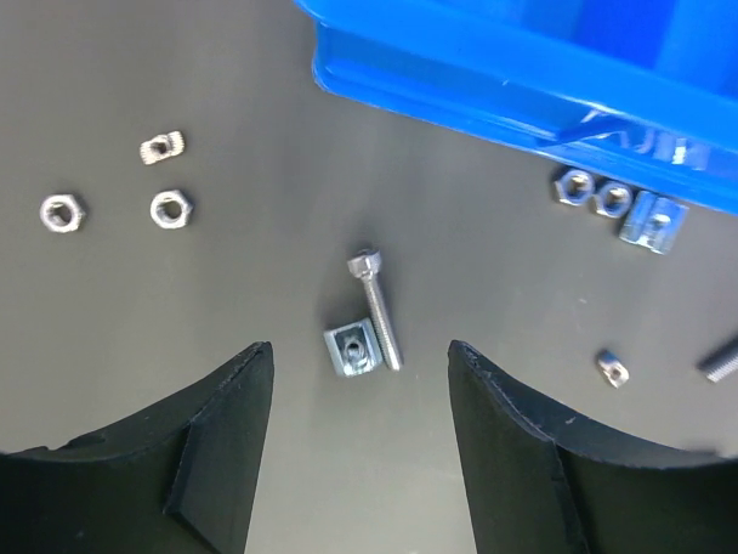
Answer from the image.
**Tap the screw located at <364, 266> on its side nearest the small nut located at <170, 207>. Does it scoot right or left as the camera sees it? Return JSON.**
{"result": "right"}

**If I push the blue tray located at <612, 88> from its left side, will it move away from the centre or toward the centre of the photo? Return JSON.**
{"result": "away from the centre"}

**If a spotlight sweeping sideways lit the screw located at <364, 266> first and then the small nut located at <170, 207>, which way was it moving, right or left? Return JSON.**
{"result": "left"}

